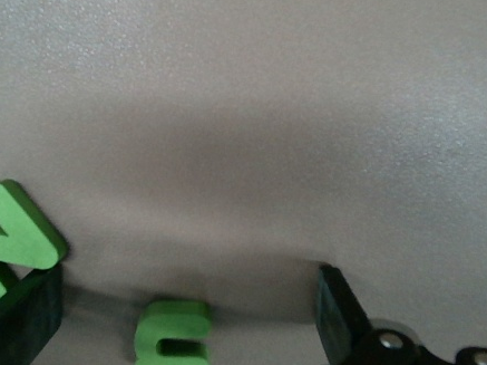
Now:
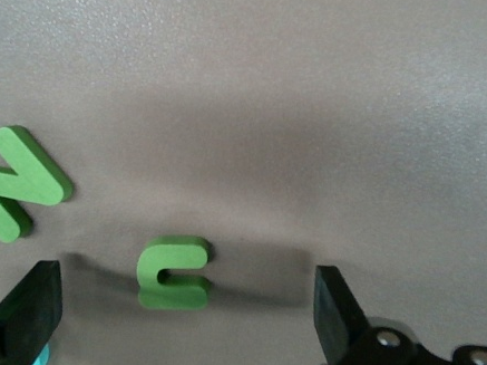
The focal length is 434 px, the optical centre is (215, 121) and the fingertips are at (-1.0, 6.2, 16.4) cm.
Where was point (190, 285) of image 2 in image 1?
[191, 355]
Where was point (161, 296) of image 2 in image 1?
out of view
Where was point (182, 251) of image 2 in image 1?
[183, 321]
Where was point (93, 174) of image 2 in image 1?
[89, 229]
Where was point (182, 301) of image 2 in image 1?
out of view
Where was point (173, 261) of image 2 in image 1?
[173, 331]
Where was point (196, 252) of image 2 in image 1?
[199, 322]
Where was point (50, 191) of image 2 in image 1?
[43, 254]
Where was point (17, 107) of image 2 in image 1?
[7, 156]
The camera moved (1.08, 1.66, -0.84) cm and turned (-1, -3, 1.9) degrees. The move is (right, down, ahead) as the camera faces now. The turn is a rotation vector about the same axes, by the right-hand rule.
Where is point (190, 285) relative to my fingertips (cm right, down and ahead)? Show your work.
Same point in image 1: (191, 355)
Lens distortion: small
Without the rotation = (191, 355) rotated by (1, 3, -1.9) degrees = (221, 345)
Shift in y = 345 - 285 = 60 px
Pixels from centre = 345 - 121 = 224 px
Depth = (focal length * move down - pixels from centre * move ahead) / shift = (434 * 1.66 - 224 * (-0.84)) / 60 = (720.44 - (-188.16)) / 60 = 908.6 / 60 = 15.1 cm
Right of the camera = (x - centre x) * depth / focal length = (190 - 215) * 15.1 / 434 = -0.9 cm
Down from the camera = (y - centre y) * depth / focal length = (285 - 121) * 15.1 / 434 = 5.7 cm
From the fingertips = (right, down, depth) - fingertips = (-0.9, 5.7, 15.1) - (-1.0, 6.2, 16.4) = (0.1, -0.5, -1.3) cm
Between the fingers? yes
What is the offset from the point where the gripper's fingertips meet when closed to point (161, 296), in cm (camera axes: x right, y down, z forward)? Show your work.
Same point in image 1: out of view, so can't triangulate
Depth by eye: about 14.7 cm
Right of the camera = (x - centre x) * depth / focal length = (161 - 215) * 14.7 / 434 = -1.8 cm
Down from the camera = (y - centre y) * depth / focal length = (296 - 121) * 14.7 / 434 = 5.9 cm
From the fingertips = (right, down, depth) - fingertips = (-1.8, 5.9, 14.7) - (-1.0, 6.2, 16.4) = (-0.8, -0.3, -1.7) cm
Between the fingers? yes
